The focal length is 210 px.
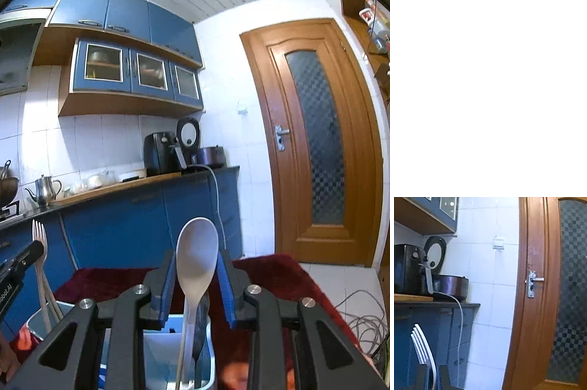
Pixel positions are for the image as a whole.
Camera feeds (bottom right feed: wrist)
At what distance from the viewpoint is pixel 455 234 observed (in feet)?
5.21

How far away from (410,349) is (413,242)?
100.8 cm

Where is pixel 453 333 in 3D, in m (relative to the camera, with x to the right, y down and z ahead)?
(-0.211, 0.231, 1.179)

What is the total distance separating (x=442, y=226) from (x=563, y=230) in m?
0.87

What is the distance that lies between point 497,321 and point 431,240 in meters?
0.73

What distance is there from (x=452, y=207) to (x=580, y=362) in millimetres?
1444

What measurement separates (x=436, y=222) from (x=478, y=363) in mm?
1052

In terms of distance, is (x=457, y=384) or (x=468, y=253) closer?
(x=457, y=384)

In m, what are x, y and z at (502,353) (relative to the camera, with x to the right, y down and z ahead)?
(0.095, 0.422, 1.459)

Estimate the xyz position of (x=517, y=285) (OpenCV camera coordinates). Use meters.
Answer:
(0.187, -0.060, 1.445)

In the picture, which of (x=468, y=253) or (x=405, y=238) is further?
(x=468, y=253)

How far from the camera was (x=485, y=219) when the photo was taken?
1540mm

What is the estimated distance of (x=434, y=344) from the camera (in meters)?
0.96

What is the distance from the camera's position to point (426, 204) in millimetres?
1137

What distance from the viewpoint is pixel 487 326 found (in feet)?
4.91

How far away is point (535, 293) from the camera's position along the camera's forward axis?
55.35 inches

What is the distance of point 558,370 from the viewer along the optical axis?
134.6cm

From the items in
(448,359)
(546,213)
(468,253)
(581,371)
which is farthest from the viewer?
(468,253)

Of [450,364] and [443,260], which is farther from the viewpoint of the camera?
[443,260]

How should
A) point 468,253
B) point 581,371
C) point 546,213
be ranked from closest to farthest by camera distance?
point 581,371
point 546,213
point 468,253

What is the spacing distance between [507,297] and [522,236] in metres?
0.45

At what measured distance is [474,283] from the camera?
153.5 centimetres

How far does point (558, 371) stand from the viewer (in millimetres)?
1347
